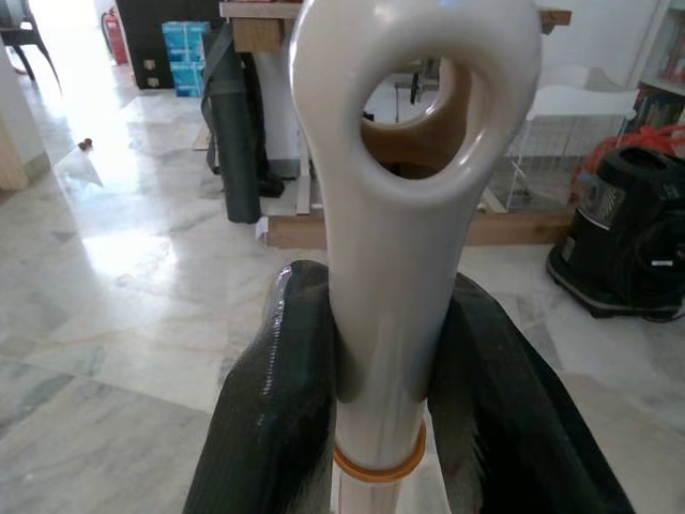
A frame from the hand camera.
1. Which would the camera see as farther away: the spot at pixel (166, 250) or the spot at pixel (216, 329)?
The spot at pixel (166, 250)
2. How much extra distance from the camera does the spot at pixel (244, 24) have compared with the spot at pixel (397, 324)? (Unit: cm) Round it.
Approx. 112 centimetres
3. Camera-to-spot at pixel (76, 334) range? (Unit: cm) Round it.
Approx. 108 centimetres
